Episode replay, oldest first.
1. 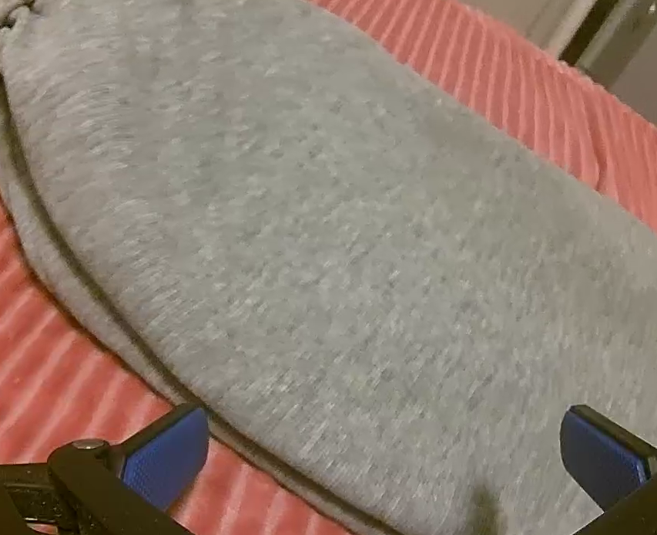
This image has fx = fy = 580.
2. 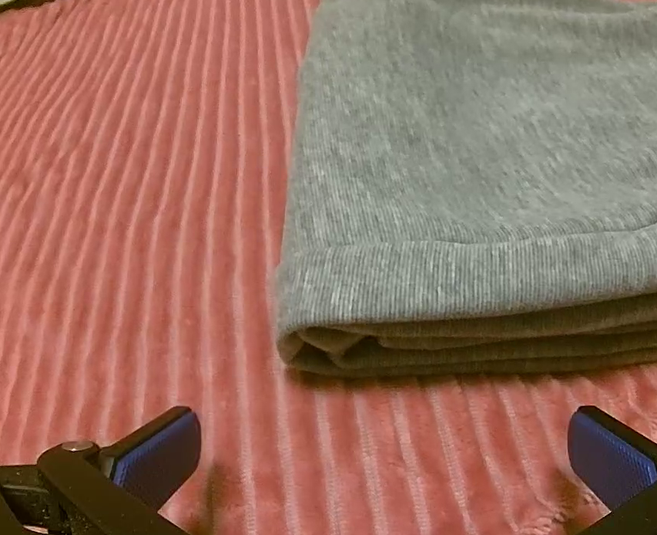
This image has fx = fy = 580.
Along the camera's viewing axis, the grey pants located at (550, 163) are 0.228 m out.
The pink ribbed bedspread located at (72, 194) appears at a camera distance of 0.295 m.
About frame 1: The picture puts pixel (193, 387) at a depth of 0.180 m.
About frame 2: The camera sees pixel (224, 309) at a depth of 0.227 m.
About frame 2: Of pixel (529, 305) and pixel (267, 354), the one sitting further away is pixel (267, 354).
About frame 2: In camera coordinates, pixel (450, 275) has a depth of 0.170 m.
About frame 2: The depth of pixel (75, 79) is 0.399 m.
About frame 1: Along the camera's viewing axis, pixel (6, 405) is 0.173 m out.
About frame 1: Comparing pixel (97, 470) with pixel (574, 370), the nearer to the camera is pixel (97, 470).
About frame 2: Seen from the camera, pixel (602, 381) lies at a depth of 0.192 m.
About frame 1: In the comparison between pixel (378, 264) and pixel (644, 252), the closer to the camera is pixel (378, 264).
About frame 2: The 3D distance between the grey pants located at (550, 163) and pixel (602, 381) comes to 0.094 m.
